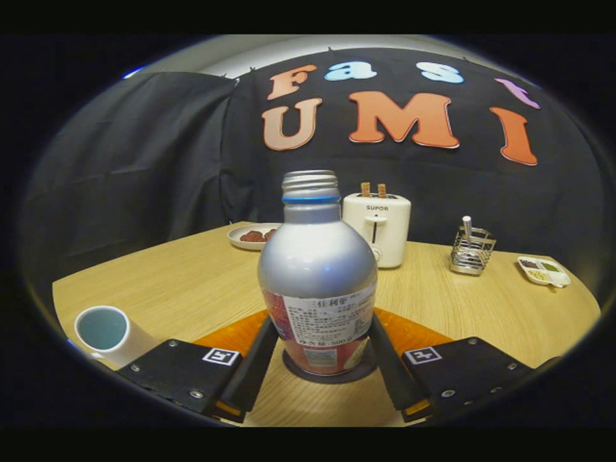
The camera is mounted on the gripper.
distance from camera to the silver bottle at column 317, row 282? Roughly 89 mm from the viewpoint.
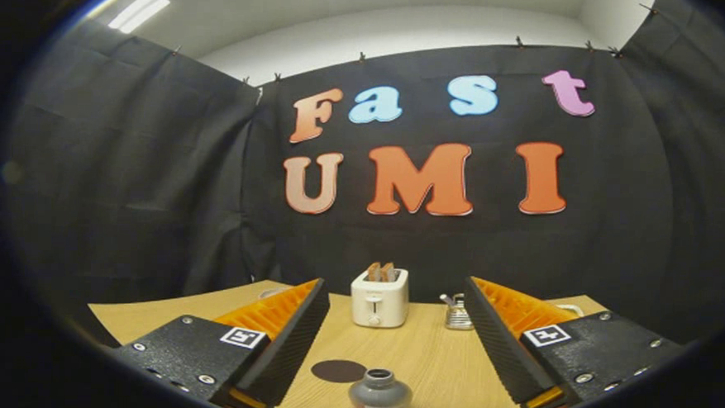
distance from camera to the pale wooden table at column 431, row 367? Roughly 448 mm from the viewpoint.
